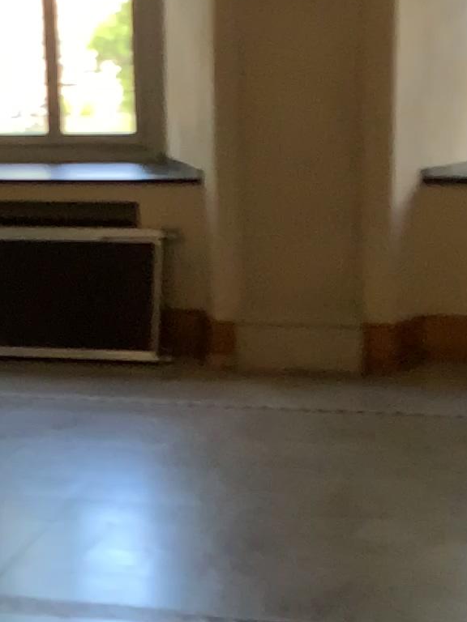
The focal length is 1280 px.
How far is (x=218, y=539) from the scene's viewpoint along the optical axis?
3971mm

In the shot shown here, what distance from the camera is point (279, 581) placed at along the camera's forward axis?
12.0 feet

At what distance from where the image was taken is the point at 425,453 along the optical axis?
4.81 meters

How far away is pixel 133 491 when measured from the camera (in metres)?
4.42
